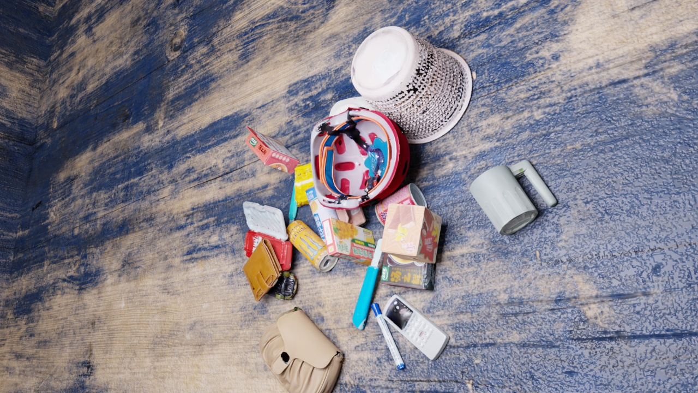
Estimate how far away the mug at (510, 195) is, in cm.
91.9
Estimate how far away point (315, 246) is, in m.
1.166
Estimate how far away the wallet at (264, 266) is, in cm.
121.6
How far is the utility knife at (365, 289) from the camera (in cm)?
107.1
